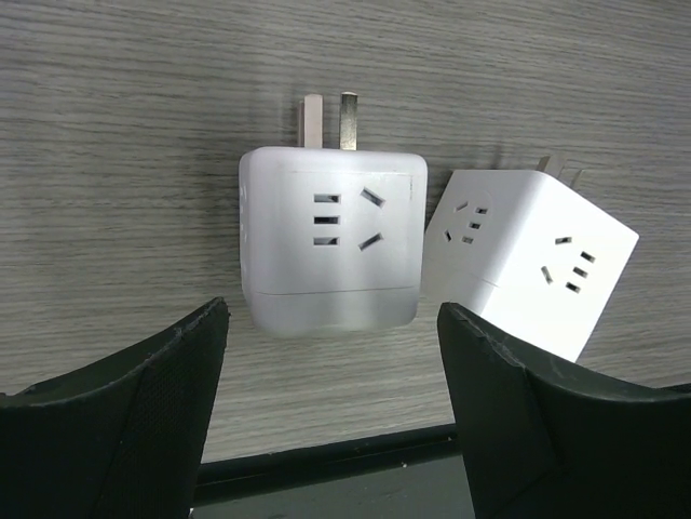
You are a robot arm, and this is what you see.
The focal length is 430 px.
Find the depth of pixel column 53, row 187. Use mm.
approximately 151mm
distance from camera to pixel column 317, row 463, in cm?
approximately 21.0cm
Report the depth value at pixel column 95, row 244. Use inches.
approximately 6.3in
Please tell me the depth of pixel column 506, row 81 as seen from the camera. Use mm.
approximately 198mm
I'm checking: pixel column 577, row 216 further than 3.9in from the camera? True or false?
true
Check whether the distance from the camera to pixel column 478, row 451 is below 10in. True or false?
true
